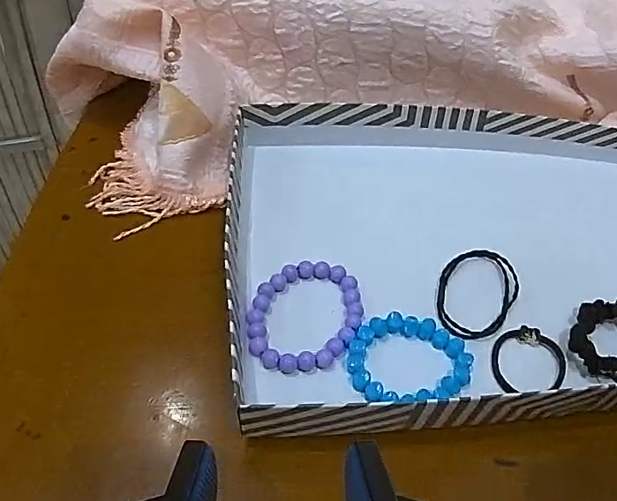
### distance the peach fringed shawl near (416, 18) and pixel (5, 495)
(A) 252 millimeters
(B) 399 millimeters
(B)

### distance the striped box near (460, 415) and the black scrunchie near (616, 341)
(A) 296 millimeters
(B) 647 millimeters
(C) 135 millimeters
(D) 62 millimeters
(C)

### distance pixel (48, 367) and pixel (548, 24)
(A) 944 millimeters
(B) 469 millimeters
(B)

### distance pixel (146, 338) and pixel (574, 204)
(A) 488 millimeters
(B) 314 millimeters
(B)

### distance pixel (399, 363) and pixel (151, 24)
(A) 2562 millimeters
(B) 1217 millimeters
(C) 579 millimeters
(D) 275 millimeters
(D)

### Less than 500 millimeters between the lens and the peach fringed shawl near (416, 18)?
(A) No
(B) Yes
(B)

